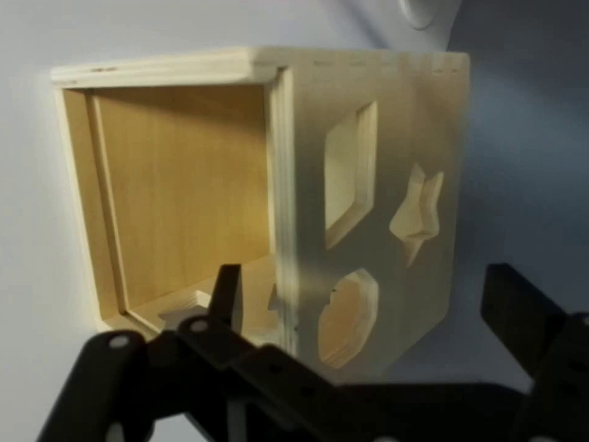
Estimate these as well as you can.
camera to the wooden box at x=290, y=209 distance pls Somewhere near 5.4 inches.
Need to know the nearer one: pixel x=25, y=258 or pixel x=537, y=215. Pixel x=25, y=258, I think.
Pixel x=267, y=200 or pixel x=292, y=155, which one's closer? That's pixel x=292, y=155.
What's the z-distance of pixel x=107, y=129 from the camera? The camera is 8.7 inches from pixel x=107, y=129.
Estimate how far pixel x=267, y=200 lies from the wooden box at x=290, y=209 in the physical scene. I'd say 7.2 inches.
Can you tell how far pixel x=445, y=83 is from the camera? It's roughly 7.7 inches from the lens.
